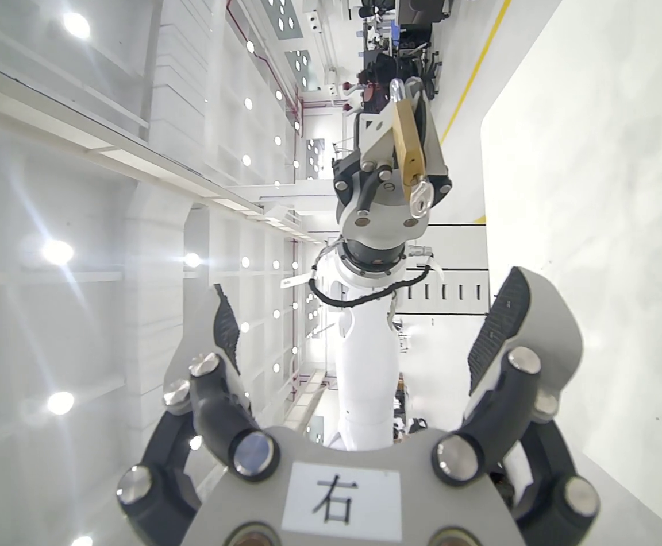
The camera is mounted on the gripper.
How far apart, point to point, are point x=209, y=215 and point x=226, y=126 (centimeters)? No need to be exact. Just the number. 152
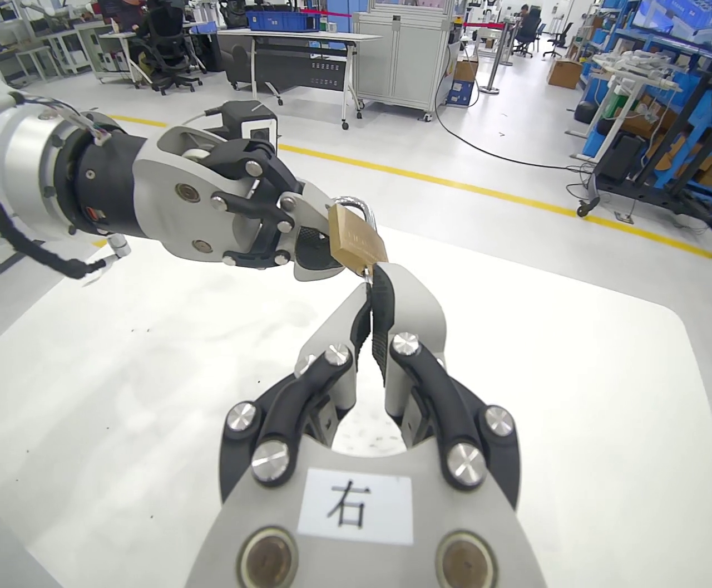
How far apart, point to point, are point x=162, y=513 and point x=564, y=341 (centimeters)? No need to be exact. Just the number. 52
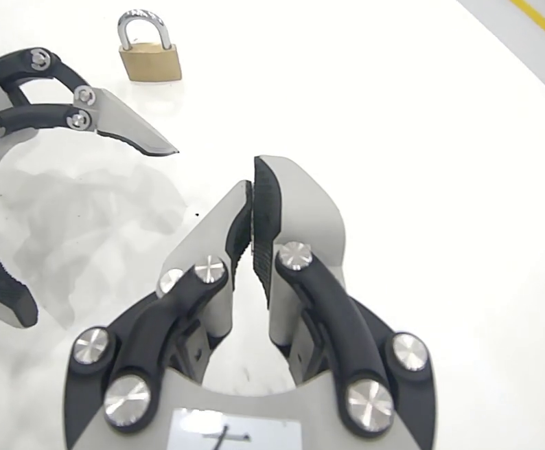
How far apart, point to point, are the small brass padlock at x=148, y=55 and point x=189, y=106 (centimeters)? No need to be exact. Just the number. 5
